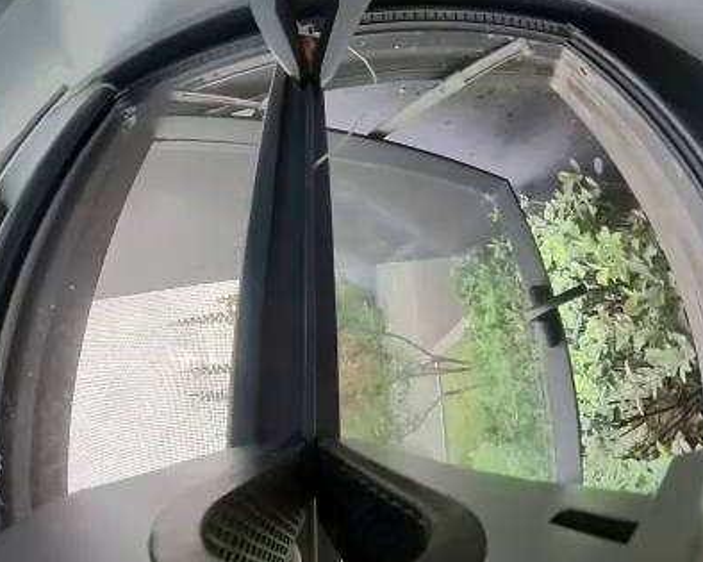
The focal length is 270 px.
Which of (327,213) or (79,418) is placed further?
(79,418)

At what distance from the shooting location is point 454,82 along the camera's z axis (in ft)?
1.33

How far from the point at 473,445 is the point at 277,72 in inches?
19.80

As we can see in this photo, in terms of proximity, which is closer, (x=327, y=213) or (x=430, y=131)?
(x=327, y=213)

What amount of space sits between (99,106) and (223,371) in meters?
0.46

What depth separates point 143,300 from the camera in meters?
0.28

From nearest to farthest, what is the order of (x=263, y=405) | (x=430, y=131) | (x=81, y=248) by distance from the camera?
(x=263, y=405) < (x=81, y=248) < (x=430, y=131)

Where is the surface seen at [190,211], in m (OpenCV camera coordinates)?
(-0.237, -0.108, 0.357)

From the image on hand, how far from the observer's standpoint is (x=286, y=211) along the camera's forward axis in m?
0.14

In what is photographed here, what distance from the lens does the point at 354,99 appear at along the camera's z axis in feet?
1.45

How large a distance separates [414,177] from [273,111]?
17.04 inches

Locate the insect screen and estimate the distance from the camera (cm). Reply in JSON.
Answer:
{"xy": [150, 386], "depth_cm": 24.2}

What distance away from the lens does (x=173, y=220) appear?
1.122 ft

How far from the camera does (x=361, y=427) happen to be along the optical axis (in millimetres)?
302

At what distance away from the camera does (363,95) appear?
0.44m

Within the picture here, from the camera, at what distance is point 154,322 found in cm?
27.5

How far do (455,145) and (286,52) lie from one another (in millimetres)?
530

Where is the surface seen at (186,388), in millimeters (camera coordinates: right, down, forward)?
(-185, 120, 256)
